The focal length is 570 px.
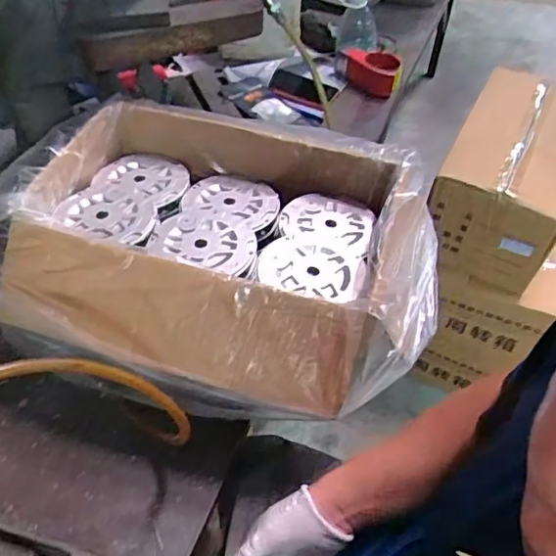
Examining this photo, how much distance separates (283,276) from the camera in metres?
0.678

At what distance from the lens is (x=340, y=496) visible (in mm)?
550

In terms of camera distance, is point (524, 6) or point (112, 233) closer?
point (112, 233)

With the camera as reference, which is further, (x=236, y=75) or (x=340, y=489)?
(x=236, y=75)

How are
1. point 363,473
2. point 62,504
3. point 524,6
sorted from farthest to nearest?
point 524,6 → point 62,504 → point 363,473

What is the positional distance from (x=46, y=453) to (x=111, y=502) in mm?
99

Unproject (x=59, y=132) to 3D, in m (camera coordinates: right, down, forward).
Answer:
(-0.294, -0.195, 0.763)

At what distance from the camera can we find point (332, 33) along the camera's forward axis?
1577 mm

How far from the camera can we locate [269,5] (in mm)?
813

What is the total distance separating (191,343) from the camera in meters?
0.620

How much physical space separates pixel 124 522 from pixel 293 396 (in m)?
0.253

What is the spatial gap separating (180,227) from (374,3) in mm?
984

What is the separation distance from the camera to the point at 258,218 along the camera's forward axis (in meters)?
0.765

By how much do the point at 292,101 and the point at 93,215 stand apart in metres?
0.540

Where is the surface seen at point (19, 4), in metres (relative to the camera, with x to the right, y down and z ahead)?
(-0.353, -0.373, 0.774)

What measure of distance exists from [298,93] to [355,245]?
0.544m

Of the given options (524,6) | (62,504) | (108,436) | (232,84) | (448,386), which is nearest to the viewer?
(62,504)

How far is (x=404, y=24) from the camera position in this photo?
5.160 feet

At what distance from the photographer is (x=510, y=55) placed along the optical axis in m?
2.229

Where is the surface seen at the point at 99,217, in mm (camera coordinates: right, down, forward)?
(-233, -78, 740)

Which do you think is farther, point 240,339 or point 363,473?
point 240,339

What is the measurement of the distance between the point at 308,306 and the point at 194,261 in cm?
17.8

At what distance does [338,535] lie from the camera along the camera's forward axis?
1.777 feet
